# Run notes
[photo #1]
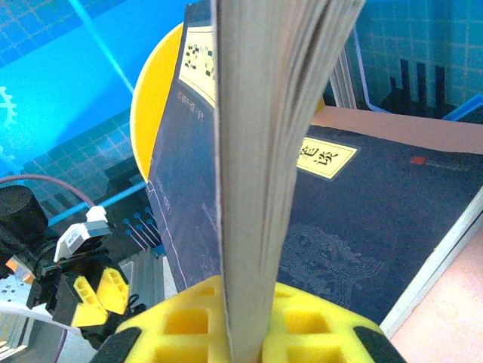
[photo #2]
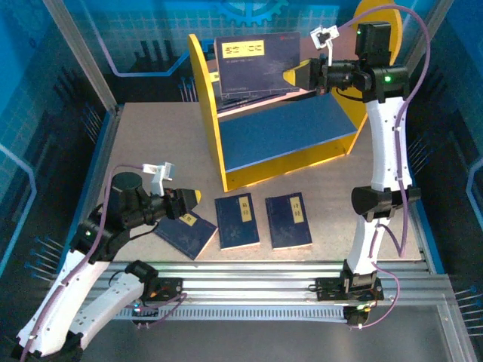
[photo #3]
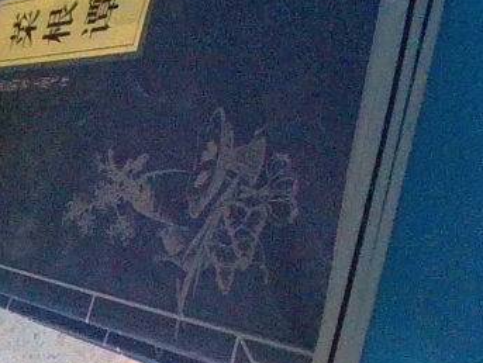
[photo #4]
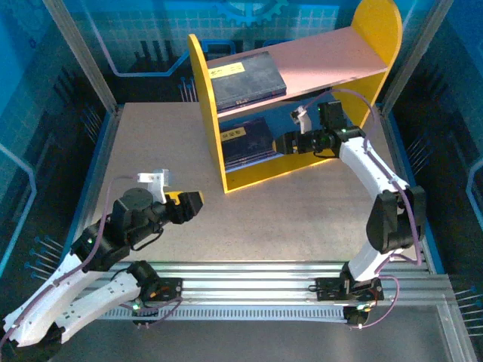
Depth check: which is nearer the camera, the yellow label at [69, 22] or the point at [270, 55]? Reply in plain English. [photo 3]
The point at [270, 55] is the nearer one.
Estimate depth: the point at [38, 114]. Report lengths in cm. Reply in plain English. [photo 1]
Around 67.5 centimetres.
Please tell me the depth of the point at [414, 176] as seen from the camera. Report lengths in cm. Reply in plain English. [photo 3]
About 14.9 centimetres from the camera.
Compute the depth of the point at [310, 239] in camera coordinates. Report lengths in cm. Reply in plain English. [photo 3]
Close to 12.4 centimetres.
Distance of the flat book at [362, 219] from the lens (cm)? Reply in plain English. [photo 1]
I'd estimate 17.3 centimetres.
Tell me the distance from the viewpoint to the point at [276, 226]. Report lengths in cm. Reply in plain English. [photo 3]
Roughly 13.0 centimetres.
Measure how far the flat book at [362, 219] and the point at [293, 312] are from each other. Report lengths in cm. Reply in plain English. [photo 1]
Close to 11.8 centimetres.
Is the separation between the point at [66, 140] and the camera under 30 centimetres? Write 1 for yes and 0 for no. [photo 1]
0
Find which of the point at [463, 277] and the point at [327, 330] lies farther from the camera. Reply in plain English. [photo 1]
It would be the point at [463, 277].
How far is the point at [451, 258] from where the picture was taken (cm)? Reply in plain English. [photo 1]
Depth: 14.2 centimetres.
